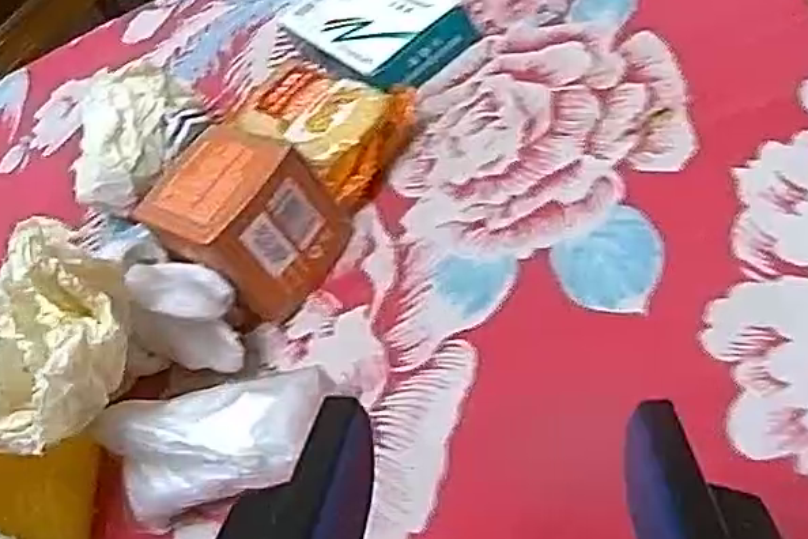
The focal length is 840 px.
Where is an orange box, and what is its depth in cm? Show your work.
Pixel: (241, 206)
Edge pixels: (208, 265), (305, 162)
Size in the image = √((305 - 208)² + (265 - 162)²) = 141 px
True size ≈ 4.5 cm
Depth = focal length × true size / size in the image = 840 × 4.5 / 141 = 26.8 cm
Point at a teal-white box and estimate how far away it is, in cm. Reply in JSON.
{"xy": [370, 21], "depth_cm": 33.9}
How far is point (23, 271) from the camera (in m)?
0.22
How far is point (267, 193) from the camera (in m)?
0.25
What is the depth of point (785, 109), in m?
0.26
